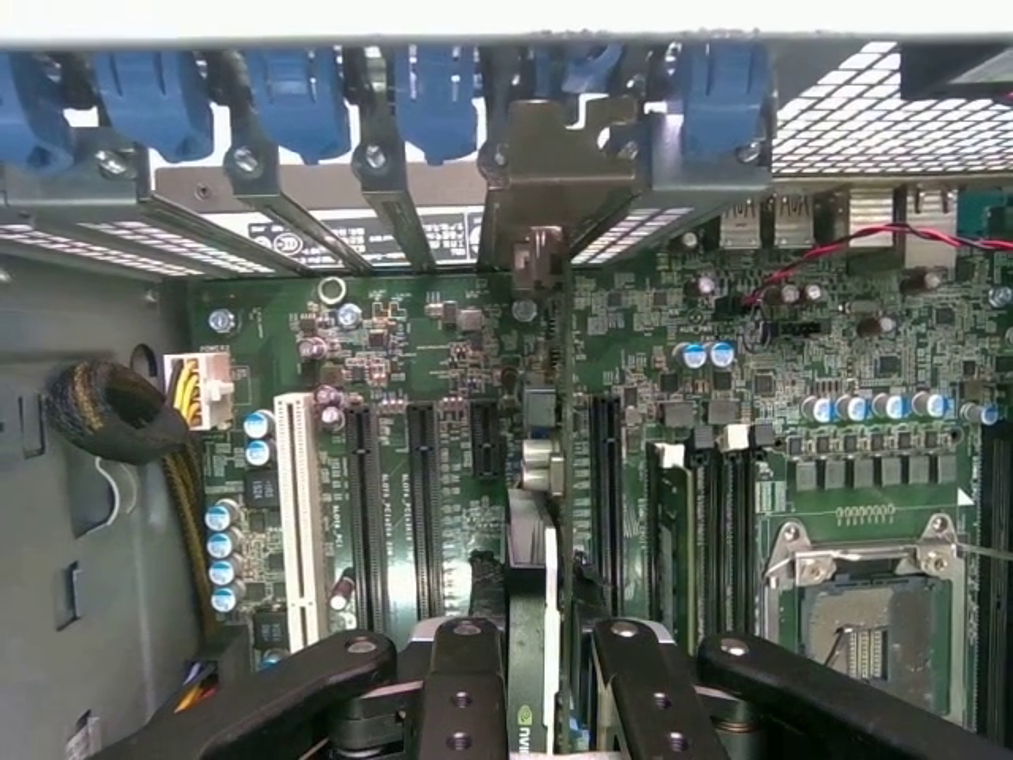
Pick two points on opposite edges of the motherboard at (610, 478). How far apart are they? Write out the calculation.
Real size ≈ 27.4 cm
Edges: (209, 500), (982, 458)
Size in the image = √((982 − 209)² + (500 − 458)²) = 774 px
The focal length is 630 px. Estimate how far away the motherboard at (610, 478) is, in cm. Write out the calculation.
Distance from the camera = focal length × real size ÷ size in the image = 630 × 27.4 ÷ 774 = 22.3 cm
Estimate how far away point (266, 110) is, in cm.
8.5
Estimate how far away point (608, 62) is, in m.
0.090
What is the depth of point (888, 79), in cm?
10.9
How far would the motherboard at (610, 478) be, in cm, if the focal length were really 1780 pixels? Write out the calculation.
Distance from the camera = focal length × real size ÷ size in the image = 1780 × 27.4 ÷ 774 = 63.0 cm
